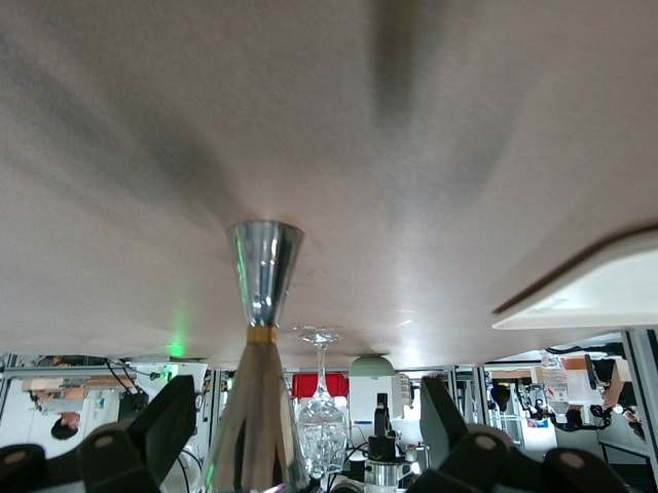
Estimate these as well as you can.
What lateral and vertical jog brings the TCP onto the line toward the silver cone-shaped cup seen at (254,456)?
A: 2.1 centimetres left; 2.0 centimetres down B: 2.1 centimetres right; 2.0 centimetres down
A: 2.1 centimetres left; 2.0 centimetres down
